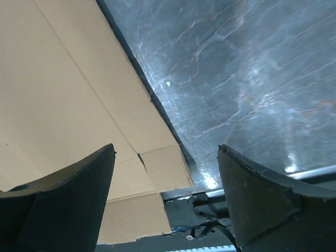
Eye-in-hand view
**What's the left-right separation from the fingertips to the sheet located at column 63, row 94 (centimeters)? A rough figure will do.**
Around 12 cm to the left.

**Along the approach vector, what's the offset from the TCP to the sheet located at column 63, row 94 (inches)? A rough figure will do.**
Close to 4 in.

